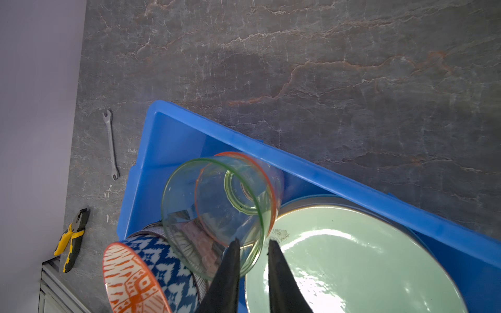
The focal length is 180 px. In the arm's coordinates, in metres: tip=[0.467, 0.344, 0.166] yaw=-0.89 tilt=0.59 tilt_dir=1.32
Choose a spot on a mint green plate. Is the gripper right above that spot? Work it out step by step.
Mint green plate: at (362, 268)
Where the gripper would land: (275, 217)
Offset right in the image ≈ 0.072 m
Offset up in the image ≈ -0.060 m
Image right, in the arm's axes = (cos(yaw), sin(yaw)) = (cos(-0.89), sin(-0.89)) = (0.629, -0.777)
Image up, in the arm's axes = (-sin(yaw), cos(yaw)) = (0.777, 0.629)
Move = offset right × image right + offset up × image up = 0.072 × (0.629, -0.777) + (-0.060) × (0.777, 0.629) = (-0.001, -0.094) m
Target = tip + move = (0.467, 0.344) + (-0.001, -0.094) = (0.466, 0.250) m
Distance to move = √((-0.001)² + (-0.094)²) = 0.094 m
Lined up (within 0.02 m)? 0.094 ≥ 0.02, so no
